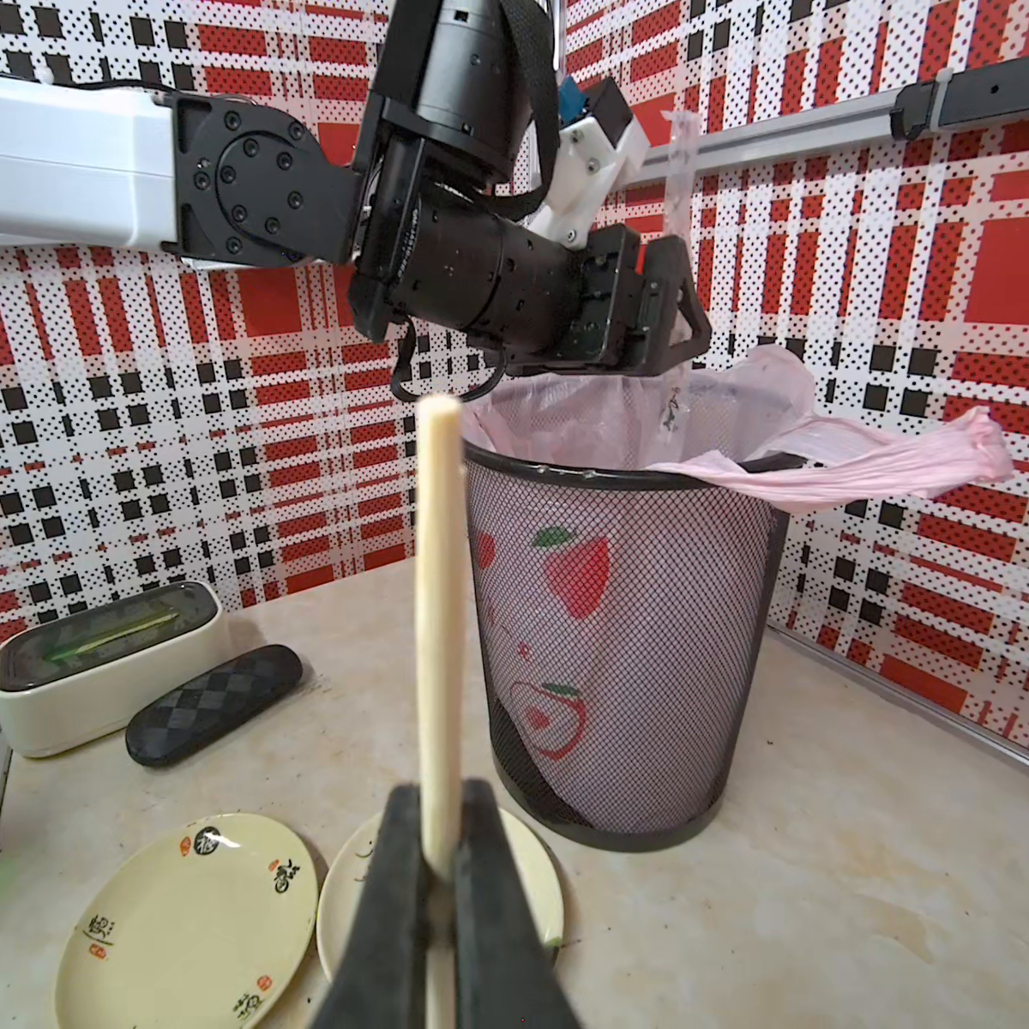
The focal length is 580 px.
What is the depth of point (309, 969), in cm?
34.8
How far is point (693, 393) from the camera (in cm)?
46.0
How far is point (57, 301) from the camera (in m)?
0.594
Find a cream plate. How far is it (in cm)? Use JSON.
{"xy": [185, 948], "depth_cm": 36.0}
